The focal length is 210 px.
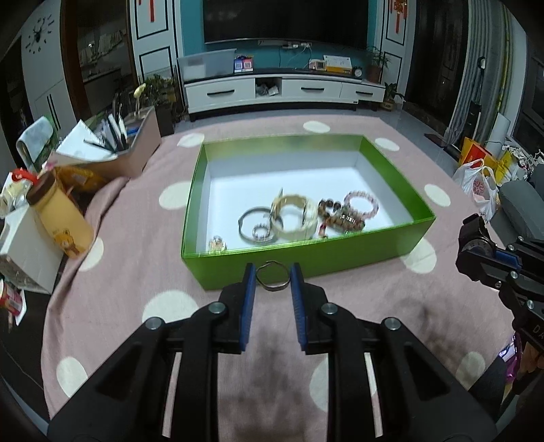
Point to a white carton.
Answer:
(27,252)

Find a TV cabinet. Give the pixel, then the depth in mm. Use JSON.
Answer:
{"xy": [282, 90], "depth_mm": 1623}

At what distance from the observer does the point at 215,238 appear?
0.242 m

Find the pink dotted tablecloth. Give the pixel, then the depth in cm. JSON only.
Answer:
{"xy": [136, 296], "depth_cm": 20.1}

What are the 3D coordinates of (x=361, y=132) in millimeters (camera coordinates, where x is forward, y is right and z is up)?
(500, 245, 225)

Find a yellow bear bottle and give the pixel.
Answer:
(63,214)

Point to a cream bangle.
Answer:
[294, 218]

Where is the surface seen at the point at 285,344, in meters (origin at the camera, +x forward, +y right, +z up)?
(0.176, 0.013, -0.126)

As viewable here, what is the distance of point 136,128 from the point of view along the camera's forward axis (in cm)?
38.0

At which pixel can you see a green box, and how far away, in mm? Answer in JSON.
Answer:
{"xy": [306, 255], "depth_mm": 185}

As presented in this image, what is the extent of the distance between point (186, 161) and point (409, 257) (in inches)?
17.07

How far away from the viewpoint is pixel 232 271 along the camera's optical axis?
18.8cm

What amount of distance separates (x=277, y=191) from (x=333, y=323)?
0.266 m

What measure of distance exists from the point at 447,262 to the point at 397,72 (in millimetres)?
2795

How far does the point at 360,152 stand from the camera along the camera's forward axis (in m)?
0.342

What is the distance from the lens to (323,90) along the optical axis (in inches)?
66.28

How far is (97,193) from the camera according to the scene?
29.9 centimetres

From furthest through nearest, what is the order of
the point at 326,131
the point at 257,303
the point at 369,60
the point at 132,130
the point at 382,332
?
the point at 369,60, the point at 326,131, the point at 132,130, the point at 257,303, the point at 382,332

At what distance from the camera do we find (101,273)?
214mm

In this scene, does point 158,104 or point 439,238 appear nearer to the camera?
point 439,238

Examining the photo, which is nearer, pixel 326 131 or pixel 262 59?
pixel 326 131

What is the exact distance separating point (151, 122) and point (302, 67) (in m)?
1.955

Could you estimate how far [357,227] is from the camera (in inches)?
10.27
